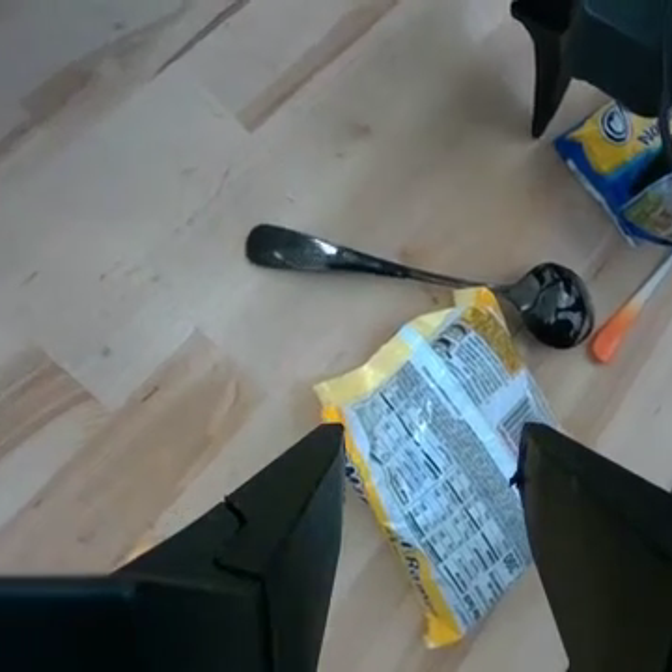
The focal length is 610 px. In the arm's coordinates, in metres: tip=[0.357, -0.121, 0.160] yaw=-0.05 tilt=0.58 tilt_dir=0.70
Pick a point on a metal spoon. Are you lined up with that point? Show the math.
Metal spoon: at (547, 295)
Spot straight below the gripper: (237, 397)
Offset right in the picture ≈ 0.162 m
Offset up in the picture ≈ 0.050 m
Picture right, in the arm's axes = (cos(yaw), sin(yaw)) = (cos(-0.05), sin(-0.05)) = (0.999, -0.050)
Picture up, in the arm's axes = (-sin(yaw), cos(yaw)) = (0.050, 0.999)
Move = offset right × picture right + offset up × picture up = 0.162 × (0.999, -0.050) + 0.050 × (0.050, 0.999) = (0.164, 0.042) m
Goal = tip + move = (0.357, -0.121) + (0.164, 0.042) = (0.521, -0.079) m
Length of the move = √(0.164² + 0.042²) = 0.169 m
Lined up (within 0.02 m)? 0.169 ≥ 0.02, so no
